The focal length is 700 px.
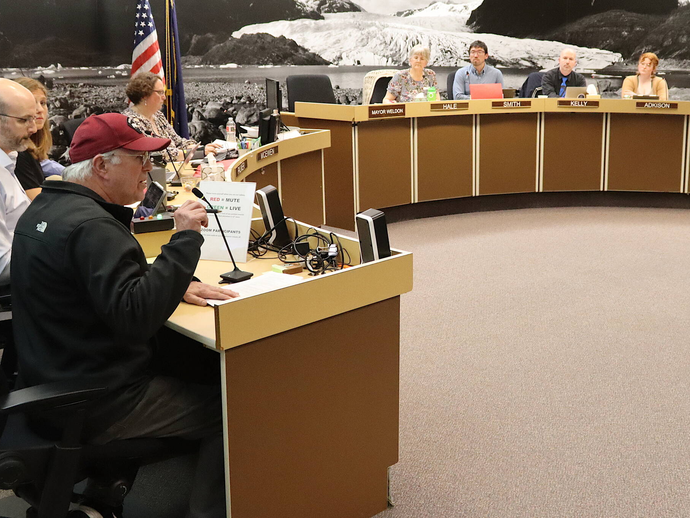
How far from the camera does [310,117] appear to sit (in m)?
6.27

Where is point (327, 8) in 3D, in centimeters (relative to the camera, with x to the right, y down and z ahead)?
(-21, -307, 854)

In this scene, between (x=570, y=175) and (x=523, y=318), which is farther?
(x=570, y=175)

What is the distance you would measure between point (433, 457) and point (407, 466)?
0.11 meters

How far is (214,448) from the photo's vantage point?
1.83 meters

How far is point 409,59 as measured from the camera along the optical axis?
7.86 m

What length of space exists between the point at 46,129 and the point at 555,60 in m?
8.39

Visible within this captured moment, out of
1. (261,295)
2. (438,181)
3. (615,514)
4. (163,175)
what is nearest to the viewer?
(261,295)

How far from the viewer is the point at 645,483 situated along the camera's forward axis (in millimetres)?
2371

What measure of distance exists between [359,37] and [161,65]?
315cm

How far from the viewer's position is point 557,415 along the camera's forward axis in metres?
2.84

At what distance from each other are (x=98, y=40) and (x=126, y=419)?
5689 millimetres

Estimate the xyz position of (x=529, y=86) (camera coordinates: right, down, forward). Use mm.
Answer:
(2025, -1887, 7680)

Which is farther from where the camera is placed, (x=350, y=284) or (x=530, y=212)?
(x=530, y=212)

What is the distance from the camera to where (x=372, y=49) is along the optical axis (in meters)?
8.97

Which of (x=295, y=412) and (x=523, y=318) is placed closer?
(x=295, y=412)

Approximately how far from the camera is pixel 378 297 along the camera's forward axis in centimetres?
201

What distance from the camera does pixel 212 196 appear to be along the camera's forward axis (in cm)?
246

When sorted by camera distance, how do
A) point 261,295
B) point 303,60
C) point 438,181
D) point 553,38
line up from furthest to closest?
point 553,38
point 303,60
point 438,181
point 261,295

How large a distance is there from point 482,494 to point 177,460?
1102mm

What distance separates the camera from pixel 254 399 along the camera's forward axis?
5.82ft

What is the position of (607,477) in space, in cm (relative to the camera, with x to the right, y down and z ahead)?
(90, 75, 241)

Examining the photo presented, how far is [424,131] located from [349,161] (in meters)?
0.80
